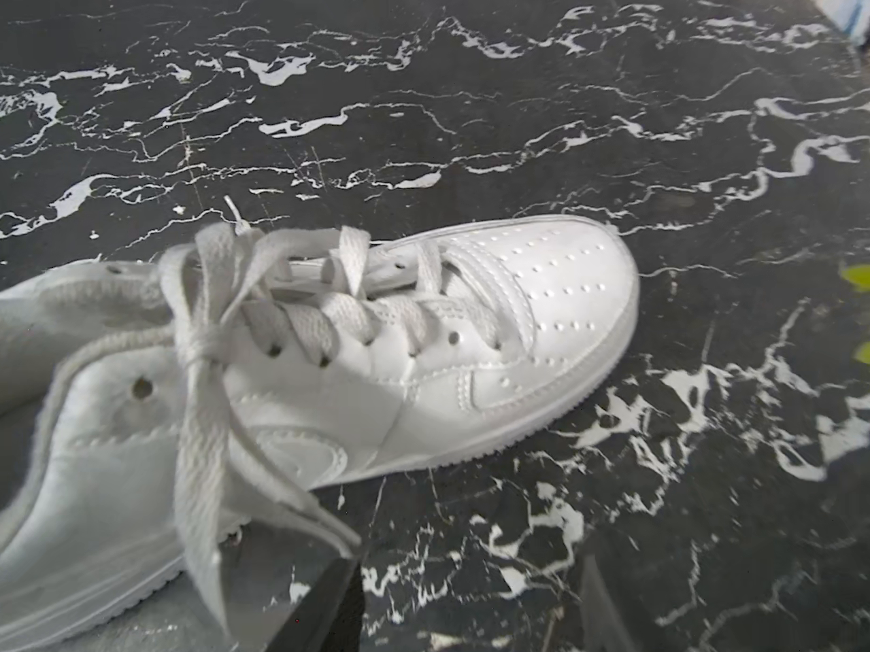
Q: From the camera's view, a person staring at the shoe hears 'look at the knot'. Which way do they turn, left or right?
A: Right
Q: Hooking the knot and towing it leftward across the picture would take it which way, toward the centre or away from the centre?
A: Away from the centre
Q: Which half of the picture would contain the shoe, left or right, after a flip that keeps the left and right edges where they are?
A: Left
